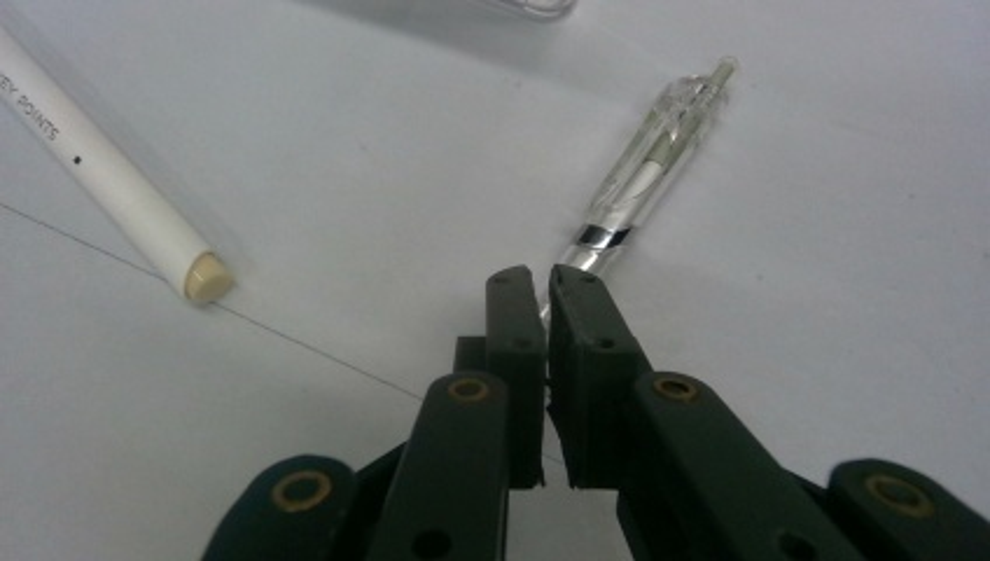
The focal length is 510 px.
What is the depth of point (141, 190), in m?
0.12
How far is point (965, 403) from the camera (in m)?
0.12
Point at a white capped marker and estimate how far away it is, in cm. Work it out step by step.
Pixel: (110, 176)
Endpoints: (85, 186), (119, 155)
Span in pixels = sqrt((119 - 85)**2 + (186 - 155)**2) = 46 px
True span ~ 1.1 cm
Depth = focal length * true span / span in pixels = 510 * 1.1 / 46 = 12.2 cm
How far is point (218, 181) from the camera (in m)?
0.14
